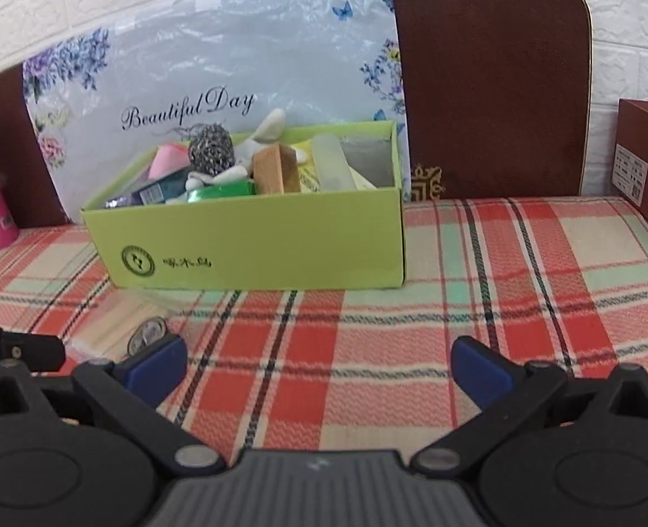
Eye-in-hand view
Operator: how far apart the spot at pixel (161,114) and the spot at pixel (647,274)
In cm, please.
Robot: roughly 52.6 cm
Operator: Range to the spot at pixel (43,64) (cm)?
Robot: roughly 40.1 cm
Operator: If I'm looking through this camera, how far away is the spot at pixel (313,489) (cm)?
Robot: roughly 5.2 cm
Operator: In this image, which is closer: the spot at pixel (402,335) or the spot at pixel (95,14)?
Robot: the spot at pixel (402,335)
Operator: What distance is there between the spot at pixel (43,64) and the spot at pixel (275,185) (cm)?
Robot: roughly 39.2 cm
